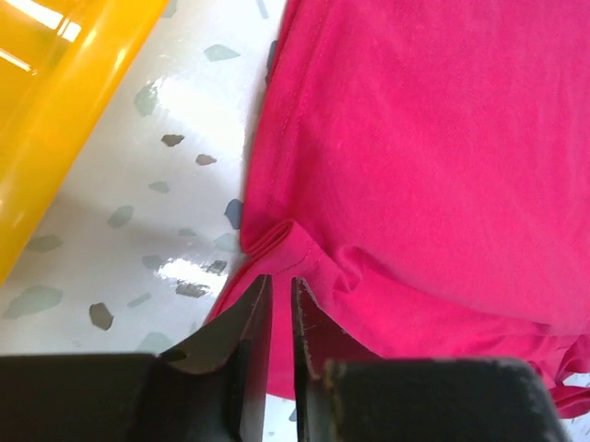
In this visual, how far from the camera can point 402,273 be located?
0.727 ft

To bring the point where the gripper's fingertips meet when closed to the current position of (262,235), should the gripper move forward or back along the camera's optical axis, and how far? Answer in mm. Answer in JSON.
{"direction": "forward", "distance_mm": 32}

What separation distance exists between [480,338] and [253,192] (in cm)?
26.2

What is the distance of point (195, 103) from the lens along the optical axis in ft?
0.498

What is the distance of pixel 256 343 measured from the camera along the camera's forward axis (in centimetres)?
9.8

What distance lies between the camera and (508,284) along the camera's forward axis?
0.282m

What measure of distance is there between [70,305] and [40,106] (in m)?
0.080

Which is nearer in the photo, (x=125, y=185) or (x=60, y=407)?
(x=60, y=407)

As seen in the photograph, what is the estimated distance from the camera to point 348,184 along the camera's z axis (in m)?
0.191

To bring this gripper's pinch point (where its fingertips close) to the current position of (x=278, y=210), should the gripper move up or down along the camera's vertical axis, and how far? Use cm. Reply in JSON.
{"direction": "up", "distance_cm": 3.1}

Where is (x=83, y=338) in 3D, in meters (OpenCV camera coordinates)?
(-0.095, 0.050, 0.155)

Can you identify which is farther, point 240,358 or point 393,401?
point 240,358

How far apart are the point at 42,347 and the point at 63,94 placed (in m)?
0.103

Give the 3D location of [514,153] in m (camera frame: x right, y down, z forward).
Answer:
(0.164, -0.054, 0.272)

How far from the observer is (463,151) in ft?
0.797

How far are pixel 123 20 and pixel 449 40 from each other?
17.9 centimetres

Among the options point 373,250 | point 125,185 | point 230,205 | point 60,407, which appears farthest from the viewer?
point 373,250

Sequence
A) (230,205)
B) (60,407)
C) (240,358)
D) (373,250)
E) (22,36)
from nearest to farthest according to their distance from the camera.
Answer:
(60,407) → (240,358) → (22,36) → (230,205) → (373,250)

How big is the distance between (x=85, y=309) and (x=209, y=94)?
0.107m

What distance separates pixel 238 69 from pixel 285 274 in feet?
0.330

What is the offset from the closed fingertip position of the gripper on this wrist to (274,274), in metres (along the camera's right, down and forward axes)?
(-0.006, 0.002, 0.037)

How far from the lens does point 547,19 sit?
0.252m

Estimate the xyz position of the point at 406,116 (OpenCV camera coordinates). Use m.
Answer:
(0.062, -0.064, 0.211)

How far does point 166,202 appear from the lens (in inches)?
6.17

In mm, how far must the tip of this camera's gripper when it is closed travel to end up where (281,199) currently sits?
50

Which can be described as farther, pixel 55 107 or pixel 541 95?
pixel 541 95

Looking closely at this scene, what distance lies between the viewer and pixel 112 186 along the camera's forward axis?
5.68 inches
